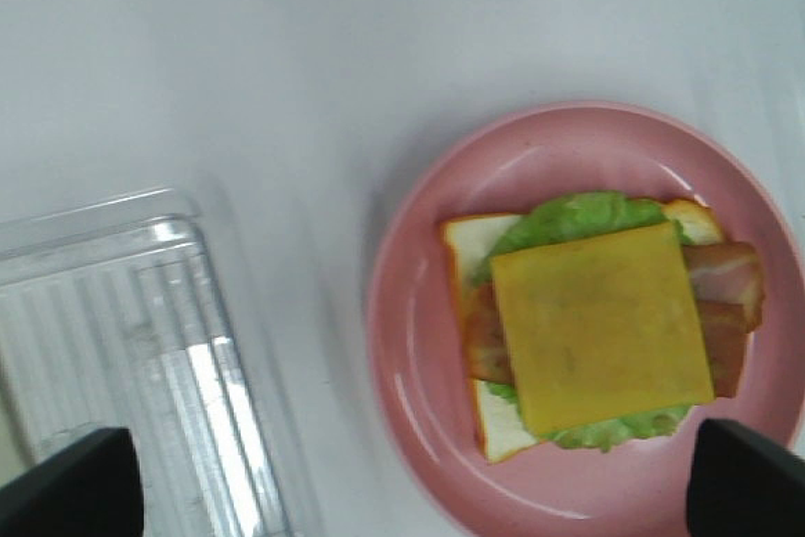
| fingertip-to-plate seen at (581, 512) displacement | Right by 8.2 centimeters, then down by 14.2 centimeters, then forward by 16.5 centimeters |
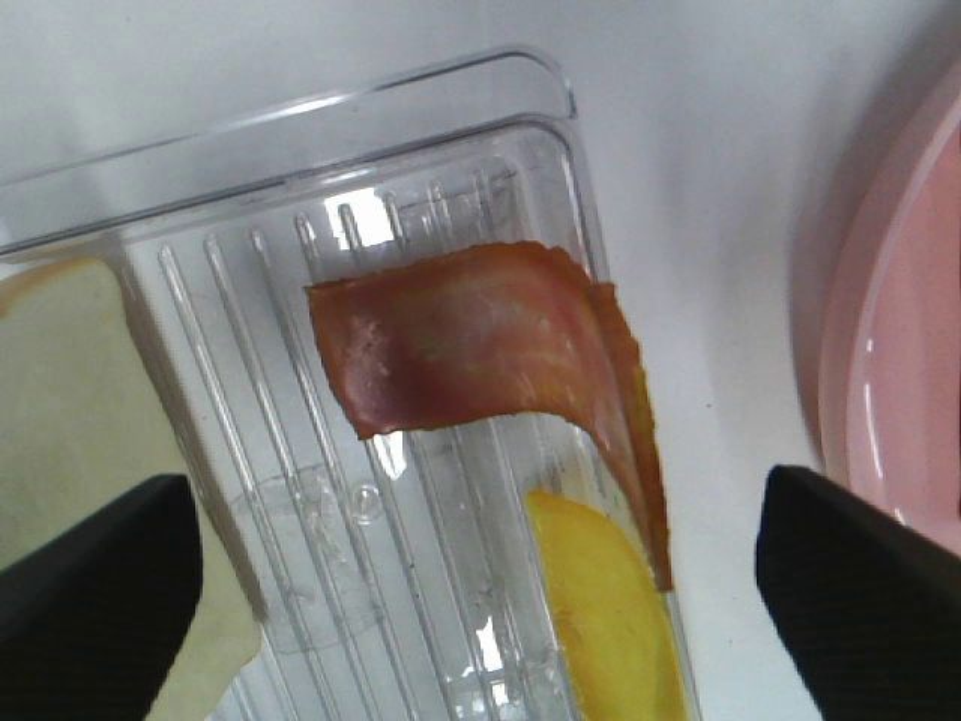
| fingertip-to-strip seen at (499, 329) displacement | Right by 0.6 centimeters, then up by 1.1 centimeters, then forward by 5.8 centimeters |
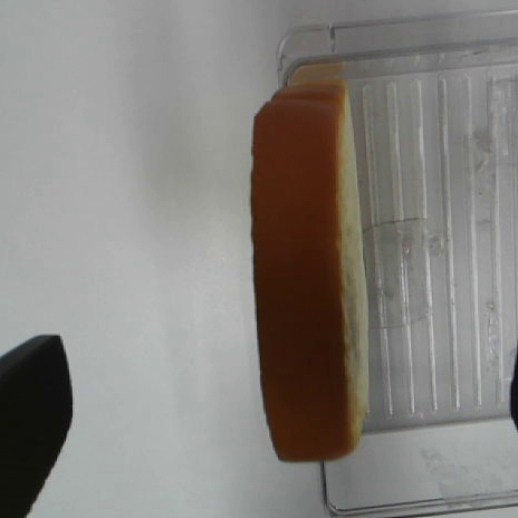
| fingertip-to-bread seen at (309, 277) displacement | Right by 0.4 centimeters, then up by 2.0 centimeters, then forward by 0.4 centimeters |
